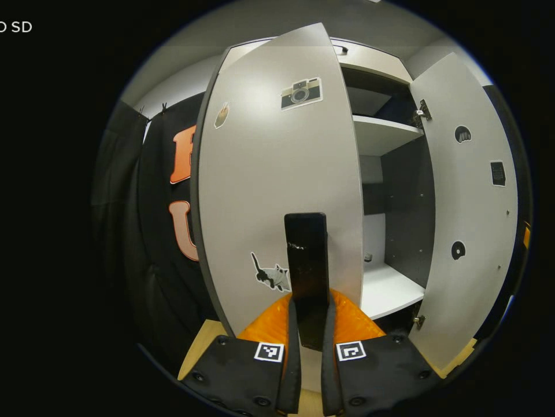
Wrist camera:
> Less than 80 centimetres between the lens and the spot at (404,277)? (yes/no)
yes
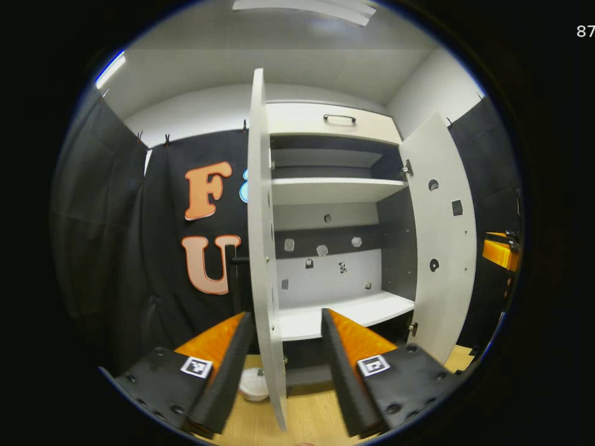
> Less than 70 centimetres between the lens and the spot at (306,146)? (yes/no)
yes
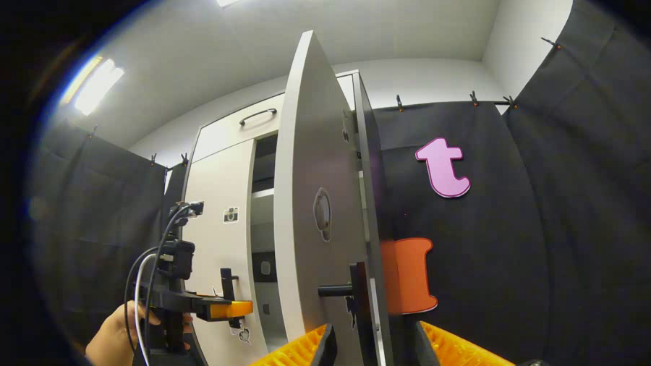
> Less than 45 centimetres between the lens and the spot at (406,261)? (yes/no)
no
